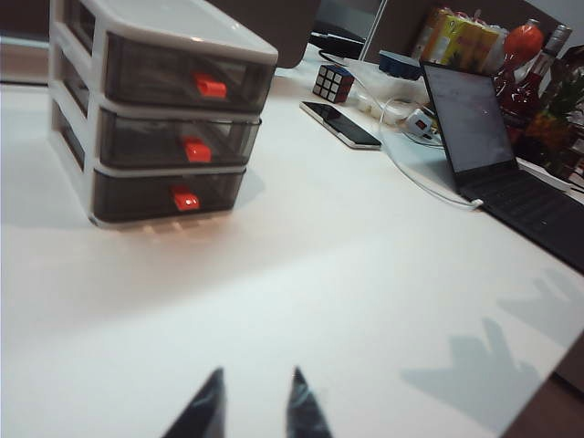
farther item, the spot at (5, 384) vs the spot at (467, 192)	The spot at (467, 192)
the spot at (143, 56) z distance from camera	27.2 cm
foreground pick, the spot at (164, 293) vs the spot at (460, 288)	The spot at (164, 293)
viewer distance to the spot at (213, 278)	33.1 cm
